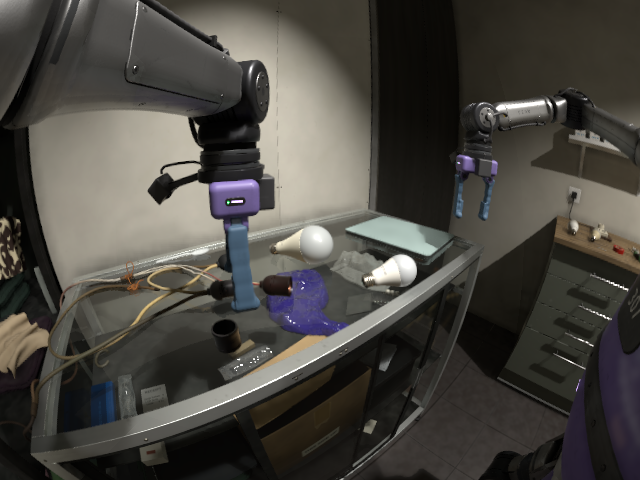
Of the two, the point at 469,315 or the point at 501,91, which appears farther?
the point at 469,315

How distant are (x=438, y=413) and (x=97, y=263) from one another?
1.485 m

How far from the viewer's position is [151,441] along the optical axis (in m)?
0.181

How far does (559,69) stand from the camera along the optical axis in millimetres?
802

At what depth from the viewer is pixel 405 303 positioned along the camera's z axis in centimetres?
41.4

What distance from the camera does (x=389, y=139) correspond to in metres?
1.091

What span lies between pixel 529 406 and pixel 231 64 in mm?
1731

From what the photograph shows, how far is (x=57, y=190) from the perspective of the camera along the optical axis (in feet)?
1.266

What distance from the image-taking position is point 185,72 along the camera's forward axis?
0.366ft

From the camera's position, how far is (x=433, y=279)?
1.591 ft

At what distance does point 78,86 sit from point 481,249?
80.2cm

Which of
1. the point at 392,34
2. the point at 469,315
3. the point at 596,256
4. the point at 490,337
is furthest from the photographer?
the point at 469,315

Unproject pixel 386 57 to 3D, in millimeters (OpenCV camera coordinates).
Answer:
(298, -818, 937)

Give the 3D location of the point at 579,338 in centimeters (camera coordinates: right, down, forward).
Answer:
(111.9, 42.5, 65.5)

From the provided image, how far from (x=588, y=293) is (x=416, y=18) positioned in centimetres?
157.8

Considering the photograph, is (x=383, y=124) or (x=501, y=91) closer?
(x=383, y=124)

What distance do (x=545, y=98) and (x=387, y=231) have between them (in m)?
0.565

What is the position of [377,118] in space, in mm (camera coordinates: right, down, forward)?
(232, -491, 952)

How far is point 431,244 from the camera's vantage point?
623 mm

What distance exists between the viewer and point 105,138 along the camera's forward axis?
17.18 inches

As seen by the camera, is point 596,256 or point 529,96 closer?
point 596,256

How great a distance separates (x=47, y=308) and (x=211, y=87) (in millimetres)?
802

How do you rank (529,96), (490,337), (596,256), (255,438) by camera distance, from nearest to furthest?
1. (255,438)
2. (596,256)
3. (529,96)
4. (490,337)
